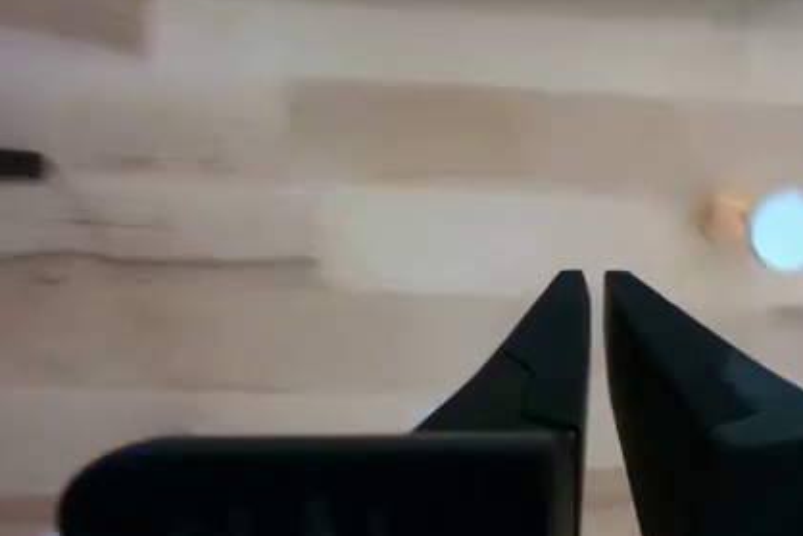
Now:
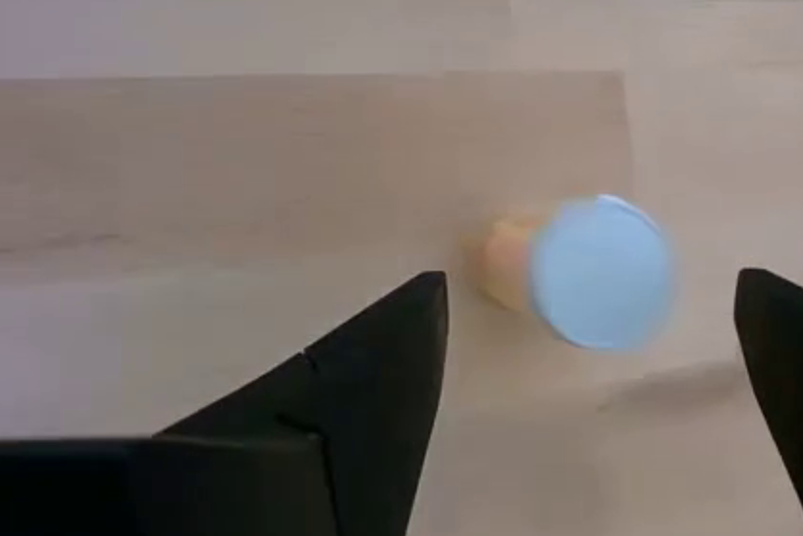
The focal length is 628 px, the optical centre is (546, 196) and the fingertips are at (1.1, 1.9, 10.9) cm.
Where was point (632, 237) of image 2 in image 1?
out of view
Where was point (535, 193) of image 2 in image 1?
[745, 179]
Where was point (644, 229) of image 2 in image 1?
out of view
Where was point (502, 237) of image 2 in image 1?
[720, 203]
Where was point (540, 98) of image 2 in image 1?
[757, 120]
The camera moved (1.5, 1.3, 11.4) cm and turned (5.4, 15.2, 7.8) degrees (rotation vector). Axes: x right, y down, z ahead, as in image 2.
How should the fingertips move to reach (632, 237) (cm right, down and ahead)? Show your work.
Same point in image 1: out of view, so can't triangulate
Estimated depth ≈ 11.6 cm
Right of the camera = (x - centre x) × depth / focal length = (632 - 546) × 11.6 / 628 = 1.6 cm
Down from the camera = (y - centre y) × depth / focal length = (237 - 196) × 11.6 / 628 = 0.8 cm
Offset = (right, down, depth) - fingertips = (1.6, 0.8, 11.6) - (1.1, 1.9, 10.9) = (0.5, -1.1, 0.7) cm
Between the fingers? maybe
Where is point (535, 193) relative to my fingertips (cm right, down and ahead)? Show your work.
Same point in image 1: (745, 179)
Lens distortion: small
Corrected for the turn = (745, 179) rotated by (-5.4, -15.2, -7.8) degrees = (573, 223)
Disparity in x = 573 - 535 = 38 px
Pixels from centre = 573 - 546 = 27 px
Depth = (focal length × move right - pixels from centre × move ahead) / disparity = (628 × 1.5 - 27 × 11.4) / 38 = (942 - 307.8) / 38 = 634.2 / 38 = 16.7 cm
Right of the camera = (x - centre x) × depth / focal length = (535 - 546) × 16.7 / 628 = -0.3 cm
Down from the camera = (y - centre y) × depth / focal length = (193 - 196) × 16.7 / 628 = -0.1 cm
Offset = (right, down, depth) - fingertips = (-0.3, -0.1, 16.7) - (1.1, 1.9, 10.9) = (-1.4, -2.0, 5.8) cm
Between the fingers? no
